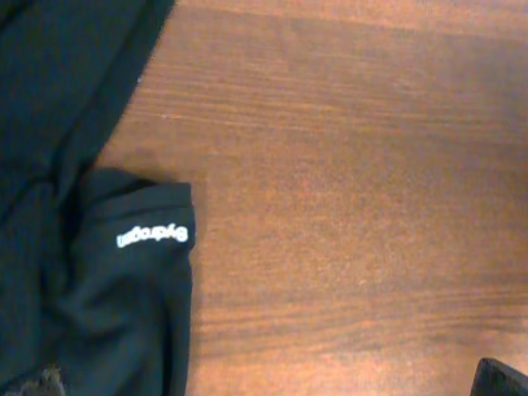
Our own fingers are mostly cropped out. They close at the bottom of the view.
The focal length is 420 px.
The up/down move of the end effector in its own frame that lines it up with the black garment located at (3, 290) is 6 centimeters down.
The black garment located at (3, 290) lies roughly 21 centimeters from the fingertips.
